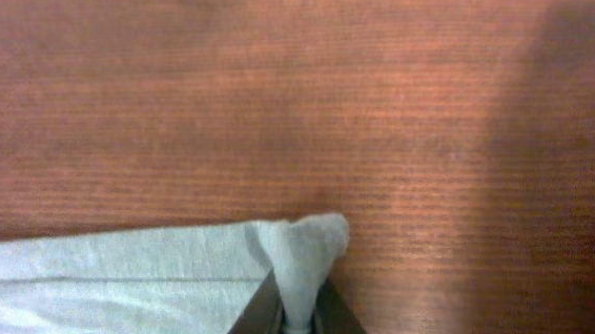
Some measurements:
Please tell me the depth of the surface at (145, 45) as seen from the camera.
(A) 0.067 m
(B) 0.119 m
B

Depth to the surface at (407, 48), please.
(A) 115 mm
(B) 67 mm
A

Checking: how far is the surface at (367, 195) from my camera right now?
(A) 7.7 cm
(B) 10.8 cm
B

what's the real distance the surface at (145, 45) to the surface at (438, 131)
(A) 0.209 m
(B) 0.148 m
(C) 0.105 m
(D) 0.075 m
C

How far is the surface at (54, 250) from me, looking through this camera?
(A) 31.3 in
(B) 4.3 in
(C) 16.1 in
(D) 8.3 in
B

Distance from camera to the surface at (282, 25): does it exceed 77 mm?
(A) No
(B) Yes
B

